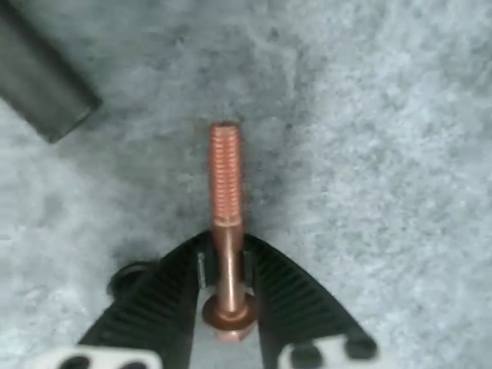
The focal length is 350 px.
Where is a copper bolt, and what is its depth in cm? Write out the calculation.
Pixel: (229, 310)
Edges: (229, 122), (229, 340)
Span in pixels = 340 - 122 = 218 px
True span ≈ 7.2 cm
Depth = focal length × true span / span in pixels = 350 × 7.2 / 218 = 11.6 cm
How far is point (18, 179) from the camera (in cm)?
11.6
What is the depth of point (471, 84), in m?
0.102
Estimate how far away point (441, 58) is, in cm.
9.9
